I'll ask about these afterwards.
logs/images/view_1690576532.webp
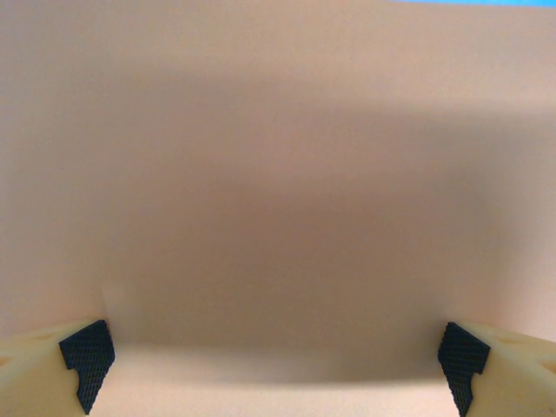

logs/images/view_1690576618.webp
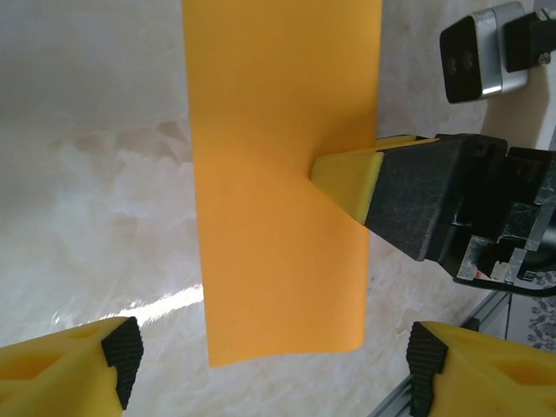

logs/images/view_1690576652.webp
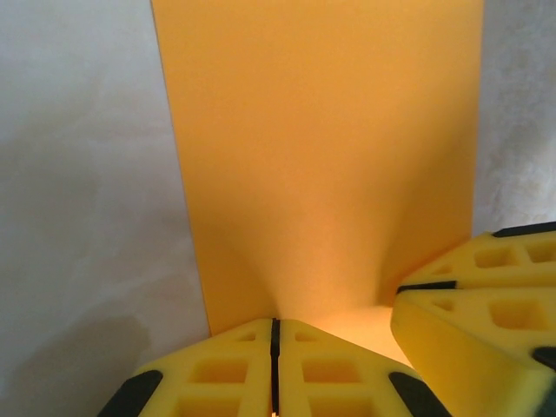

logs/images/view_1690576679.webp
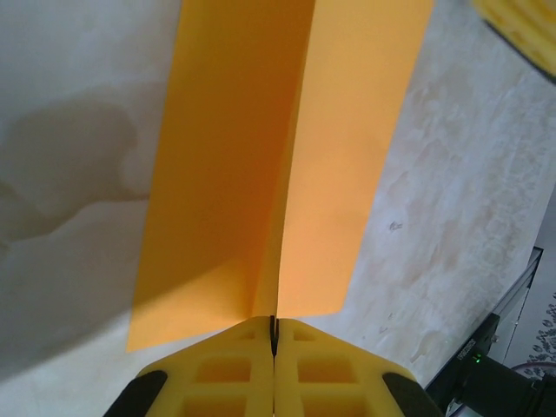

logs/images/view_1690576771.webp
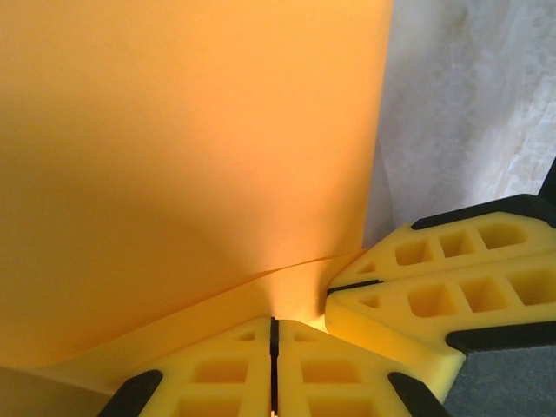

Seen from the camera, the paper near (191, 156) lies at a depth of 7 cm.
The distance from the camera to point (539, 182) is 26 cm.
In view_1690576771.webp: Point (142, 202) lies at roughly 6 cm from the camera.
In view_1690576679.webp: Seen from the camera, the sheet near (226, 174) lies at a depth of 10 cm.
